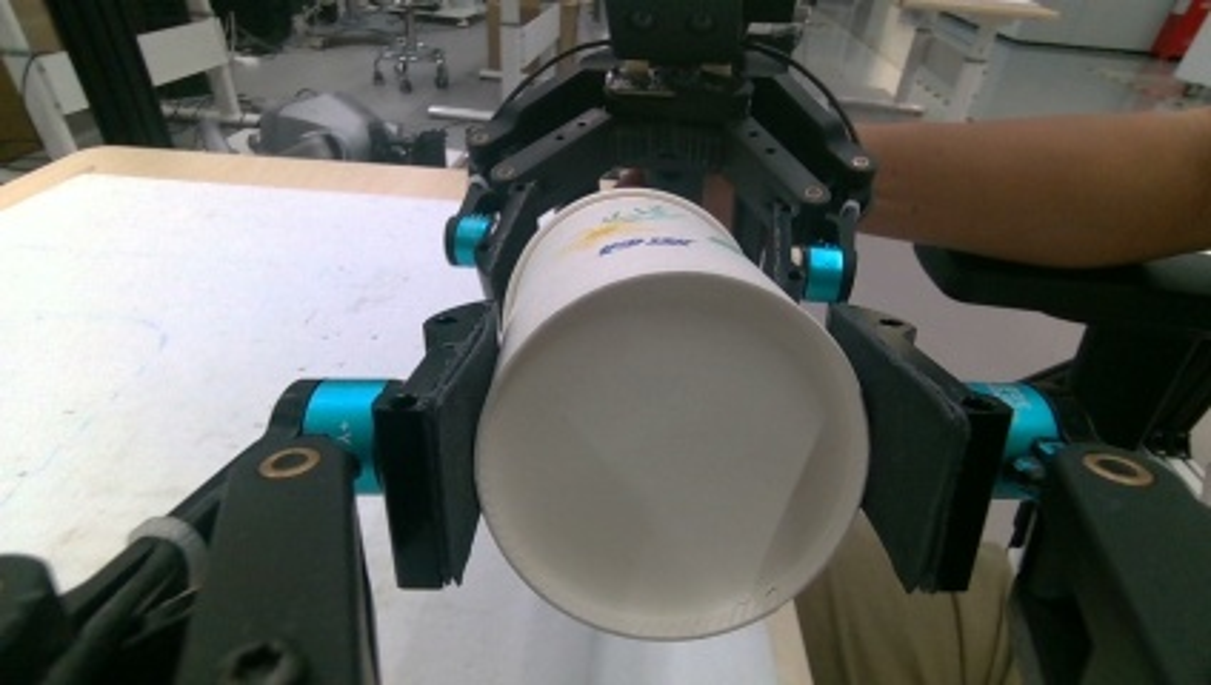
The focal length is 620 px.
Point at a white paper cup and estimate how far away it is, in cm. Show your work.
Position in the image: (669, 449)
Opposite edges: (513, 563), (788, 296)
Span in the image = √((788 − 513)² + (563 − 296)²) = 383 px
Real span ≈ 5.2 cm
Distance from the camera = focal length × real span ÷ span in the image = 620 × 5.2 ÷ 383 = 8.4 cm
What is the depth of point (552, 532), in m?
0.086
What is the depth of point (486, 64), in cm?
337.5
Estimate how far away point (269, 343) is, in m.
0.339
